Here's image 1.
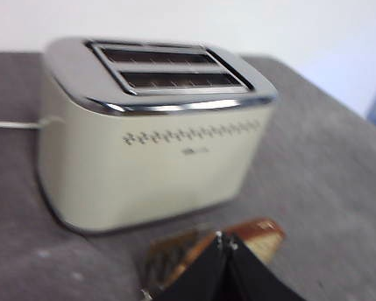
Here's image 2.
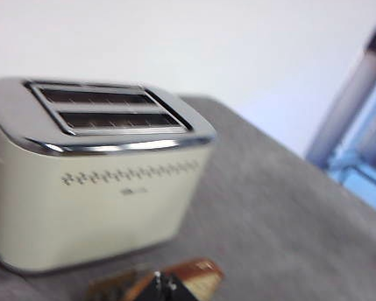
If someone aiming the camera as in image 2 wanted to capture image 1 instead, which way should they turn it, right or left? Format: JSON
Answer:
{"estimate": "left"}
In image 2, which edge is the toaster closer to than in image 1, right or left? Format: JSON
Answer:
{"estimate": "left"}
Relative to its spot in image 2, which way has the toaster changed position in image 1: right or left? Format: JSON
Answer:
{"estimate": "right"}
